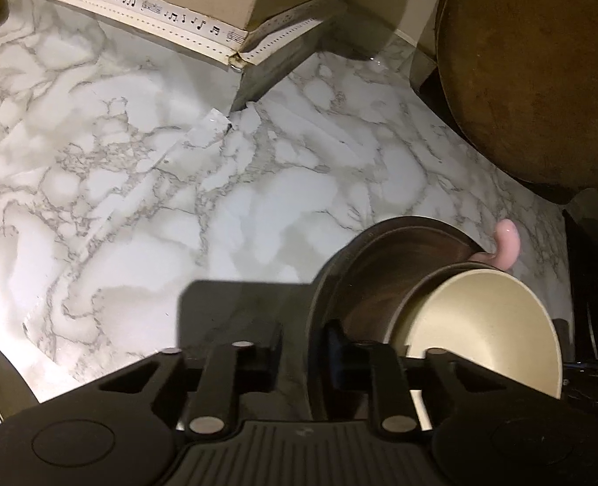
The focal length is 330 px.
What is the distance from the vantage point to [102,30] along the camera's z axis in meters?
0.21

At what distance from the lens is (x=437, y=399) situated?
73 mm

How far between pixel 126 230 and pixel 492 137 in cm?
41.9

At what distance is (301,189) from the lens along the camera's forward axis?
0.25 meters

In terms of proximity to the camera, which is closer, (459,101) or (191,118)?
(191,118)

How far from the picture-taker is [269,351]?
103 mm

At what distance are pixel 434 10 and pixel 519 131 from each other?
0.604ft

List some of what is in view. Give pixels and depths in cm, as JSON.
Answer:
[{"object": "marble counter", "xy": [131, 186], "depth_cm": 20.1}, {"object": "metal bowl", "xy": [377, 290], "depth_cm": 17.8}, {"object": "pink cup", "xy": [508, 246], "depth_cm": 17.4}, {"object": "large round wooden board", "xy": [548, 67], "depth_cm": 24.6}]

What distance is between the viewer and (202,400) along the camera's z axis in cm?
6.7

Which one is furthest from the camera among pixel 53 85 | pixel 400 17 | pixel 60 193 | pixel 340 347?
pixel 400 17

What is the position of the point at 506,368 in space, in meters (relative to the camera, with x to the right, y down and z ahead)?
(0.126, 0.076, 0.162)

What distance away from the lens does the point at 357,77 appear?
35.1cm

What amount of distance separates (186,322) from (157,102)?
0.18m

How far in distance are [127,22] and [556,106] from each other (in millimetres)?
454

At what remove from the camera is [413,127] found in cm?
34.9

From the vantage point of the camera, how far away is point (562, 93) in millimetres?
260

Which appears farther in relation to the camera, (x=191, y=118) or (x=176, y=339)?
(x=191, y=118)

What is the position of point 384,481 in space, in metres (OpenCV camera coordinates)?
(0.014, 0.039, 0.043)
